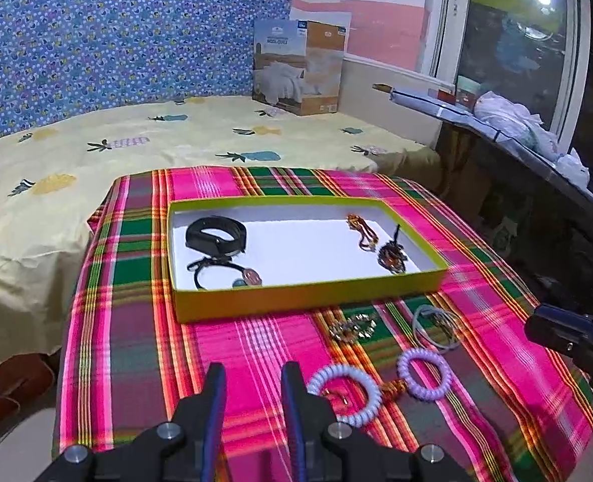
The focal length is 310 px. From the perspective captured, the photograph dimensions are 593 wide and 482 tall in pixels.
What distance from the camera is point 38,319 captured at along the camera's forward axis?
1.191ft

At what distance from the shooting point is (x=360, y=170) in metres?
0.918

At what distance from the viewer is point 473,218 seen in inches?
52.81

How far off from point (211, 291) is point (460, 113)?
72.8 centimetres

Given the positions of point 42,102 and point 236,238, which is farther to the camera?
point 42,102

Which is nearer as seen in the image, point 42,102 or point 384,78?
point 42,102

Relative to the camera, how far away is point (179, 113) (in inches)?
47.32

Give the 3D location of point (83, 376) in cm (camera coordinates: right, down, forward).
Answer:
(-14.5, 8.9, 15.9)

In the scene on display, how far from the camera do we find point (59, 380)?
0.502 feet

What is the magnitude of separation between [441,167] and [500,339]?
1204 mm

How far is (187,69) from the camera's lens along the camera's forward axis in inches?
51.61

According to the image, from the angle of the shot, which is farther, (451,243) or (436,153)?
(436,153)

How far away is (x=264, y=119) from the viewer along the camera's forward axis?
1268 mm

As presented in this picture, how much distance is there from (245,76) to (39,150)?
1189 millimetres

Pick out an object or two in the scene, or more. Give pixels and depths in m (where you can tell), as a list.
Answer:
- cardboard box (299, 66): 1.350 m
- lilac spiral ring (424, 373)
- shallow yellow-green tray (306, 300): 0.253 m
- pineapple sheet (30, 172): 0.587 m
- pale spiral ring (344, 392)
- cluttered shelf (507, 122)

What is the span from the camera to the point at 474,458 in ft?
0.528

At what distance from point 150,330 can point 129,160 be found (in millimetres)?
637

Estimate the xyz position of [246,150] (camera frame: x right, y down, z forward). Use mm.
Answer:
(-137, -262, 852)
